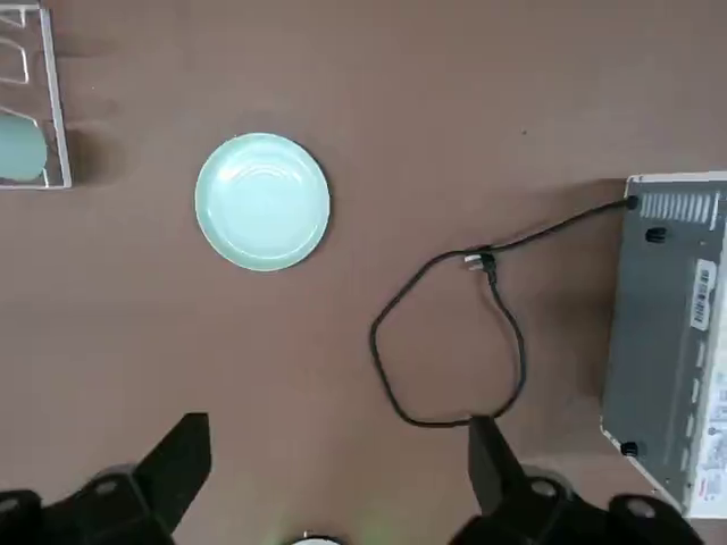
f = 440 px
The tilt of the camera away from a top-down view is 11°.
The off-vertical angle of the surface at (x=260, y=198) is 88°.
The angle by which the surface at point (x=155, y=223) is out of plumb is 90°.
